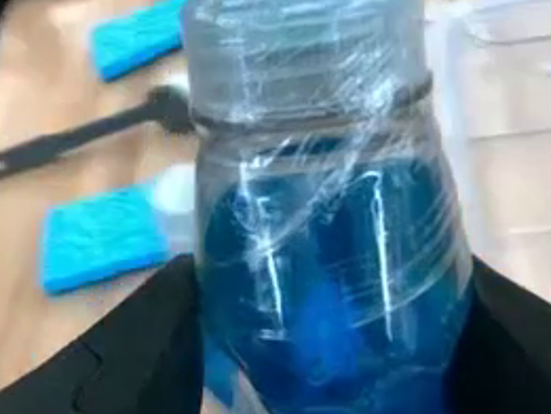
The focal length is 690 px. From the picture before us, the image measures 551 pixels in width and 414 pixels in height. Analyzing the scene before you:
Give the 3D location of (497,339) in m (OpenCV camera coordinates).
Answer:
(0.025, 0.015, 0.081)

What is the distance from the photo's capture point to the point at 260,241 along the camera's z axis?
0.080 meters

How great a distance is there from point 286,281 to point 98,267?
14.66 inches

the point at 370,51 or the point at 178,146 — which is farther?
the point at 178,146

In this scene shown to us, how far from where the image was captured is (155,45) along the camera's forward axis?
567 mm

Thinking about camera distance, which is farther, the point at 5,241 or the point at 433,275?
the point at 5,241

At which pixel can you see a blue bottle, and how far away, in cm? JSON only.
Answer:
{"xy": [315, 265], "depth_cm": 7.9}

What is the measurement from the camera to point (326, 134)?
7.8cm

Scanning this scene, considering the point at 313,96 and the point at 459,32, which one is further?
the point at 459,32

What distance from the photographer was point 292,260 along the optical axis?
0.079 metres

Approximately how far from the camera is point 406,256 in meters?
0.081

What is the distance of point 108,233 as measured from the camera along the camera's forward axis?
44.8 centimetres

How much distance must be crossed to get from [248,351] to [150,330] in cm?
1.2

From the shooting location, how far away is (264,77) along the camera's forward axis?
0.078 m

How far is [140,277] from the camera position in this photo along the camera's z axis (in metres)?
0.434

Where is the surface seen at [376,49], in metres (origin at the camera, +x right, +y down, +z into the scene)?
(0.011, -0.018, 0.077)
